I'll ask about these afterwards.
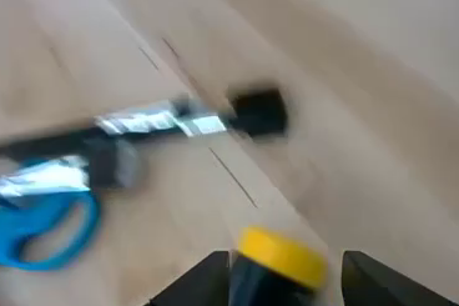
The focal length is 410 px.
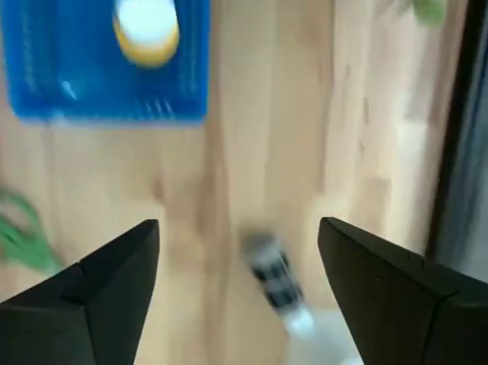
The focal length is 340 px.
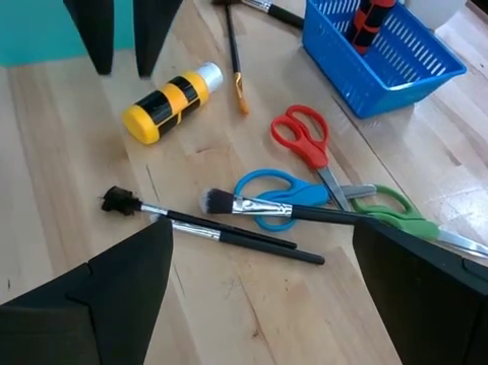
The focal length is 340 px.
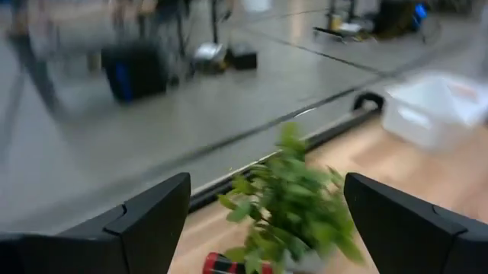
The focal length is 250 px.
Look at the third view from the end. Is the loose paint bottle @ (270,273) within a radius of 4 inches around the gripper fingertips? No
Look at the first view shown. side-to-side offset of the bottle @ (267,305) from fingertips Left by 0.2 inches
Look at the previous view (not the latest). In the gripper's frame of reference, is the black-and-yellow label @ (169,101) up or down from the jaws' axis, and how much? Up by 0.8 inches
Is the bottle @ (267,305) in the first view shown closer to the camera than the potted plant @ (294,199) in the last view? Yes
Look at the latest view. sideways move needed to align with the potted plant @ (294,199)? Right by 1.3 inches
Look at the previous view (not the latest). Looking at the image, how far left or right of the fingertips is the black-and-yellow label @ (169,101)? Left by 2.8 inches
